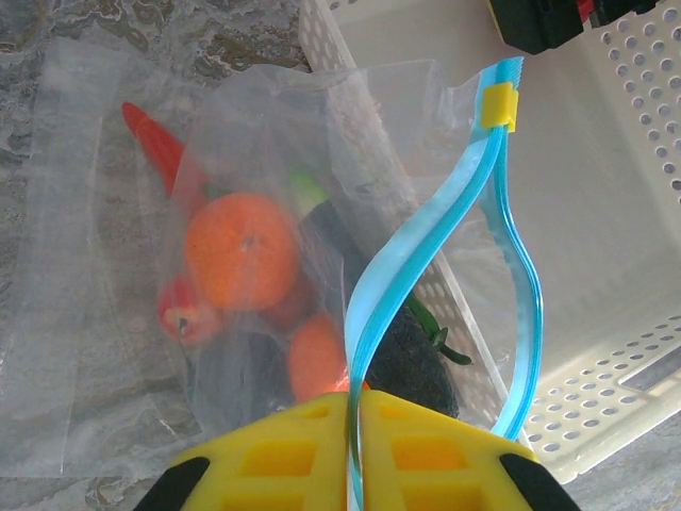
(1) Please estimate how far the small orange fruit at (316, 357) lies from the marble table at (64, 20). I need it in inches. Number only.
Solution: 11.0
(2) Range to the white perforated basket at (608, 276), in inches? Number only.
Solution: 13.2
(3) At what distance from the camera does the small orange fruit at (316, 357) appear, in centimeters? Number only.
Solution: 22.8
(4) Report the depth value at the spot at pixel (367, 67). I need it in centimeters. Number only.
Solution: 30.8
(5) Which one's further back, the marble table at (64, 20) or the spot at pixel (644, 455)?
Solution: spot at pixel (644, 455)
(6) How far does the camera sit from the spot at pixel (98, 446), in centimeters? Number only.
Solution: 25.2
